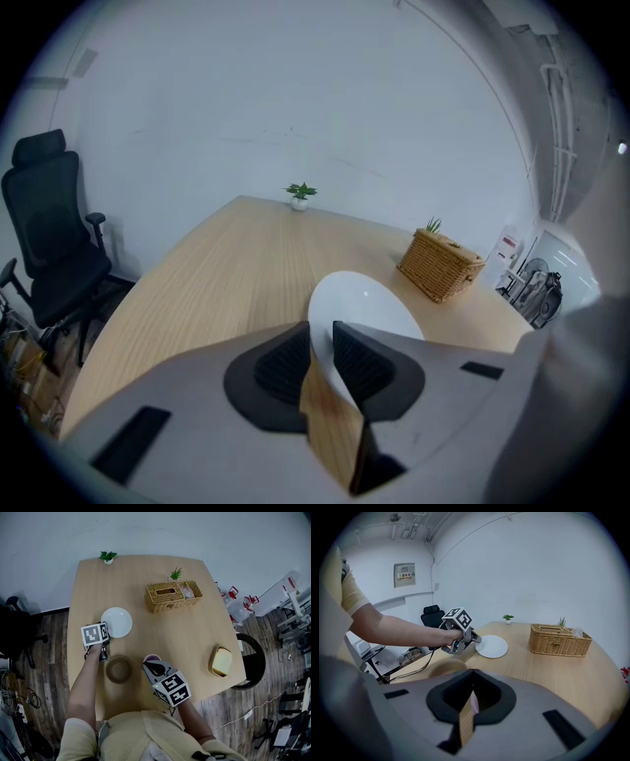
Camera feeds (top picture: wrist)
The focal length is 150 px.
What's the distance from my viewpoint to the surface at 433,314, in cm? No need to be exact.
Roughly 20cm.
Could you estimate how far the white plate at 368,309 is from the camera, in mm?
Estimated at 165mm.
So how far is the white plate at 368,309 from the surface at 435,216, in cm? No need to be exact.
Roughly 98cm.
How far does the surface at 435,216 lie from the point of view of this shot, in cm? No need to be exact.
That's 80cm.
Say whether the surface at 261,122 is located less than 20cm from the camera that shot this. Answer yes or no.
No.
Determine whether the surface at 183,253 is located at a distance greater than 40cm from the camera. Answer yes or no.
No.
